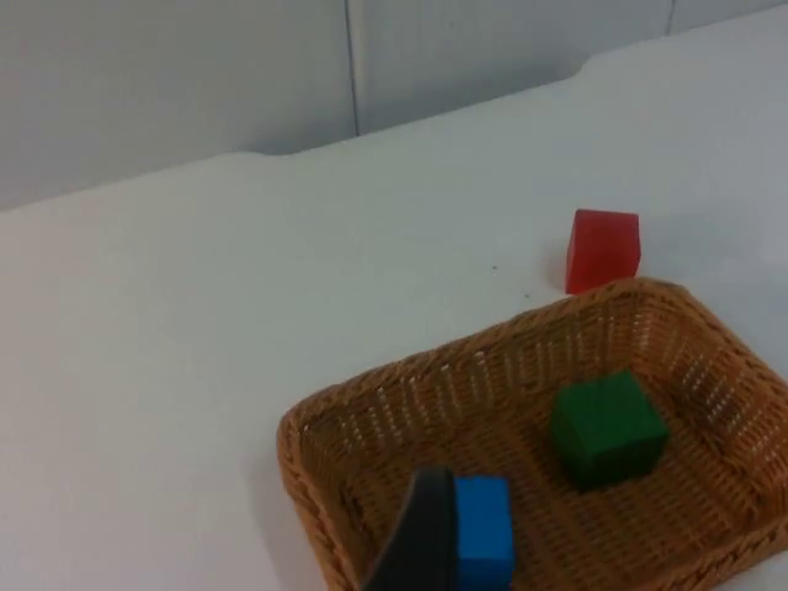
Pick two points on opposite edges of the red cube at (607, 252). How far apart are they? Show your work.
Real span ≈ 5.1 cm
Opposite edges: (568, 251), (639, 254)
Span in the image = √((639 - 568)² + (254 - 251)²) = 71 px
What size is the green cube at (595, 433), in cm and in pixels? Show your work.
Real span ≈ 6.6 cm
Opposite edges: (555, 445), (658, 416)
Span in the image = √((658 - 555)² + (445 - 416)²) = 107 px
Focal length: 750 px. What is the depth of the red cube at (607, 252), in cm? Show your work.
Depth = focal length × real span / span in the image = 750 × 5.1 / 71 = 53.9 cm
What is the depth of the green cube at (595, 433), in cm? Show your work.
Depth = focal length × real span / span in the image = 750 × 6.6 / 107 = 46.3 cm
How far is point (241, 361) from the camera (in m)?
0.556
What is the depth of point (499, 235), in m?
0.654
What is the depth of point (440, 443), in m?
0.491
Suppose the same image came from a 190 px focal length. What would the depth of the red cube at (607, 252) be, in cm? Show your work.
Depth = focal length × real span / span in the image = 190 × 5.1 / 71 = 13.6 cm
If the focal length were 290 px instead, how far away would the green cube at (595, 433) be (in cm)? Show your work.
Depth = focal length × real span / span in the image = 290 × 6.6 / 107 = 17.9 cm
